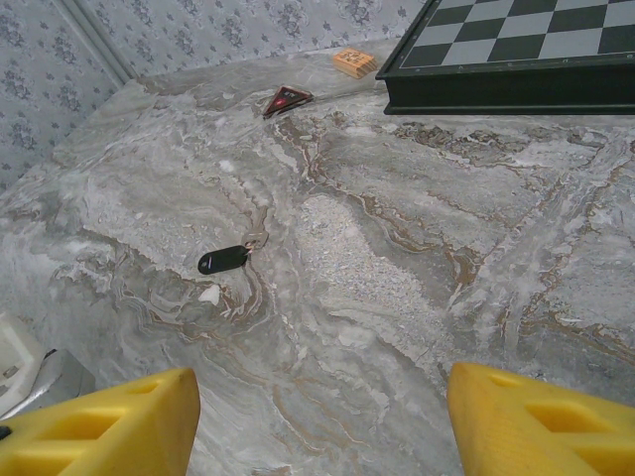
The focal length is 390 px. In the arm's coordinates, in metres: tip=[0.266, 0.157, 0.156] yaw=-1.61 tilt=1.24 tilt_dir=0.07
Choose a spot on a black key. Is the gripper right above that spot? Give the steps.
Black key: at (230, 258)
Where the gripper would land: below the picture
Gap right in the picture ≈ -0.124 m
Gap up in the picture ≈ 0.186 m
Picture right, in the arm's axes = (cos(yaw), sin(yaw)) = (cos(-1.61), sin(-1.61)) = (-0.039, -0.999)
Picture up, in the arm's axes = (-sin(yaw), cos(yaw)) = (0.999, -0.039)
Move = gap right * picture right + gap up * picture up = -0.124 * (-0.039, -0.999) + 0.186 * (0.999, -0.039) = (0.191, 0.117) m
Target = tip + move = (0.266, 0.157) + (0.191, 0.117) = (0.457, 0.274) m
Length of the move = sqrt(0.191^2 + 0.117^2) = 0.224 m
Lined up (within 0.02 m)? 0.224 >= 0.02, so no
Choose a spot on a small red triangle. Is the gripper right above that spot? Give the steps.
Small red triangle: at (288, 98)
Where the gripper would land: below the picture
Gap right in the picture ≈ -0.074 m
Gap up in the picture ≈ 0.423 m
Picture right, in the arm's axes = (cos(yaw), sin(yaw)) = (cos(-1.61), sin(-1.61)) = (-0.039, -0.999)
Picture up, in the arm's axes = (-sin(yaw), cos(yaw)) = (0.999, -0.039)
Move = gap right * picture right + gap up * picture up = -0.074 * (-0.039, -0.999) + 0.423 * (0.999, -0.039) = (0.425, 0.057) m
Target = tip + move = (0.266, 0.157) + (0.425, 0.057) = (0.691, 0.214) m
Length of the move = sqrt(0.425^2 + 0.057^2) = 0.429 m
Lined up (within 0.02 m)? 0.429 >= 0.02, so no
